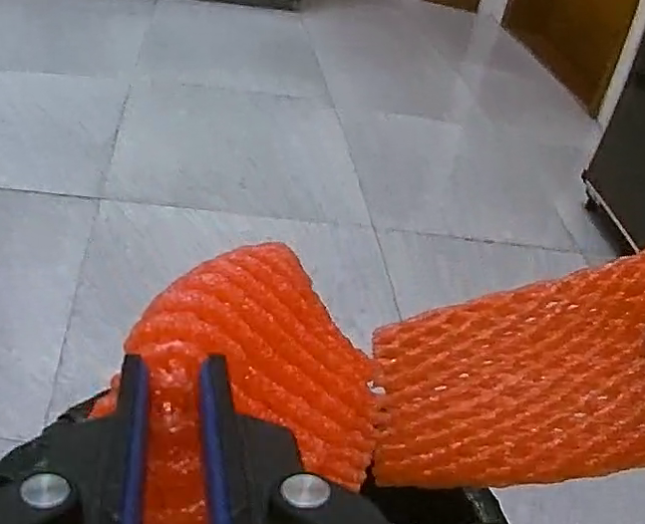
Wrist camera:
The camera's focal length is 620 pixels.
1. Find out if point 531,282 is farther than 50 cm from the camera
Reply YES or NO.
YES
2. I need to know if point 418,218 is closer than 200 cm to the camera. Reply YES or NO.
YES
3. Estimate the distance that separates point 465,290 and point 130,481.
101.1 cm
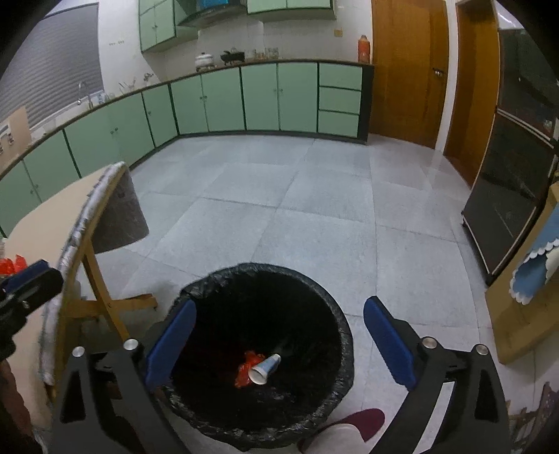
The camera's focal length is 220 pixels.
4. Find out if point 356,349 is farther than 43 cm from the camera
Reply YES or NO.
YES
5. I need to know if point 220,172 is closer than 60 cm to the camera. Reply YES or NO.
NO
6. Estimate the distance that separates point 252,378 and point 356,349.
33.0 cm
